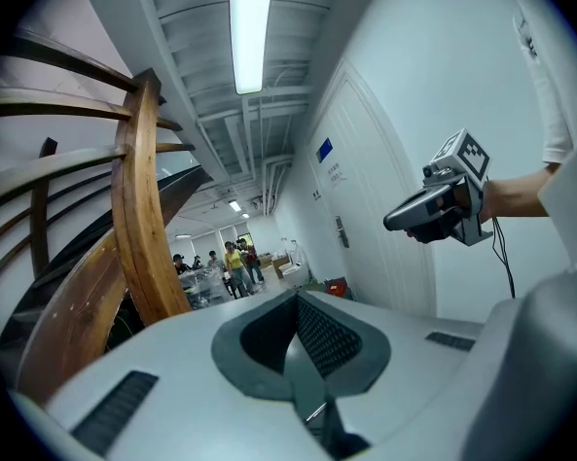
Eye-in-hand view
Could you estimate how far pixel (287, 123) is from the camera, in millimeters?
Depth: 1640 mm.
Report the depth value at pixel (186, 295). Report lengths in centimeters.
The camera is 86.3 cm from pixel (186, 295).
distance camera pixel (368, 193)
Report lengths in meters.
Roughly 0.953 m.
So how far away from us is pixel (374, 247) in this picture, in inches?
It's about 42.9 in away.
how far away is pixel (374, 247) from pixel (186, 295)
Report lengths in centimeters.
The distance is about 144.7 cm.
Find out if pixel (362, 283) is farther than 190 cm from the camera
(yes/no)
no
